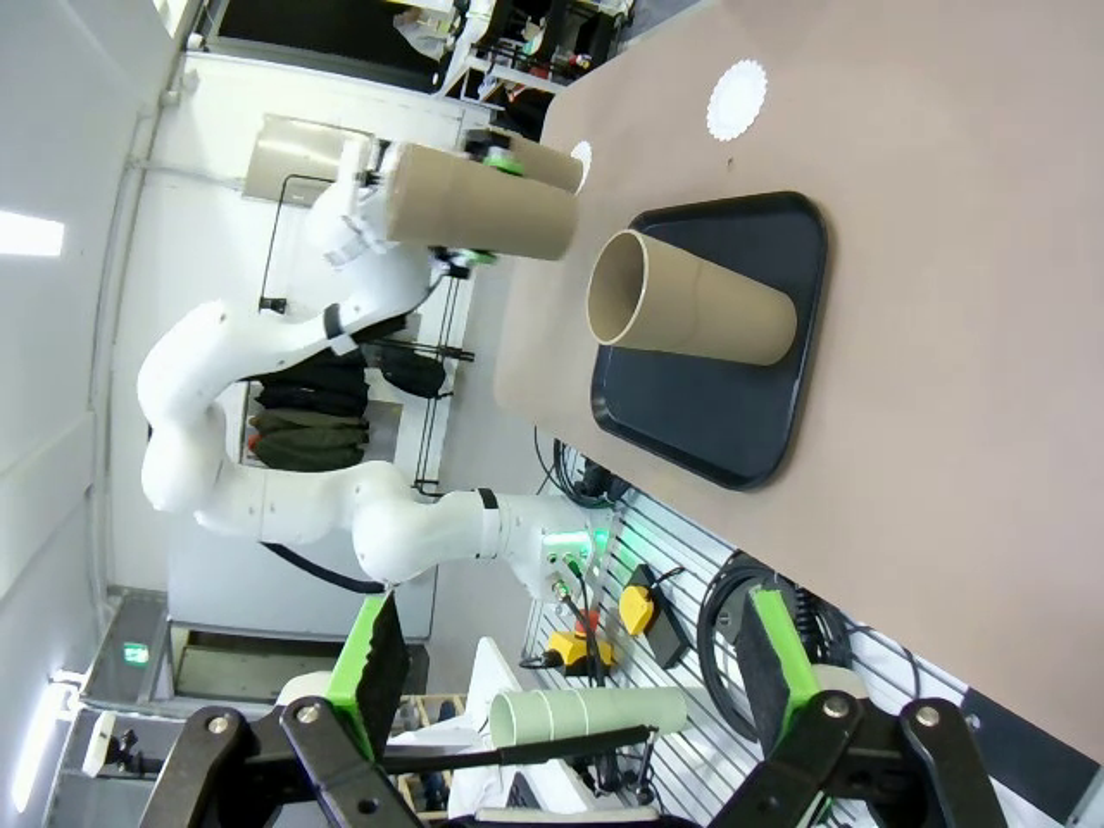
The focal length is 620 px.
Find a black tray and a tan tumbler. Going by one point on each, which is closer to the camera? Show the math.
Black tray: at (718, 418), depth ≈ 57.0 cm
Tan tumbler: at (658, 297), depth ≈ 41.4 cm
Comparison: 41.4 < 57.0
Answer: tan tumbler
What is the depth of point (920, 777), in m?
0.08
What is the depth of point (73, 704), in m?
2.61
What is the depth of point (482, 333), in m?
4.03
